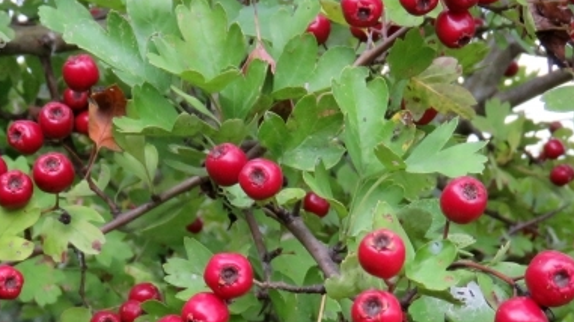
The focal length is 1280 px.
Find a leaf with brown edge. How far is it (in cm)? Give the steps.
Pixel: (106, 116)
Edge pixels: (98, 149), (110, 86)
Span in pixels = √((110 - 98)² + (149 - 86)²) = 64 px
Real span ≈ 1.4 cm
Distance = focal length · real span / span in pixels = 1280 · 1.4 / 64 = 28.0 cm
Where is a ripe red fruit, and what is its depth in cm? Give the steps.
Pixel: (553, 279)
Edge pixels: (535, 256), (570, 301)
Span in pixels = √((570 - 535)² + (301 - 256)²) = 57 px
Real span ≈ 1.0 cm
Distance = focal length · real span / span in pixels = 1280 · 1.0 / 57 = 22.5 cm
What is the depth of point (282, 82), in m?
0.26
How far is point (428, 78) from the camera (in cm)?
27.2
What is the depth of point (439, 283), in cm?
22.0
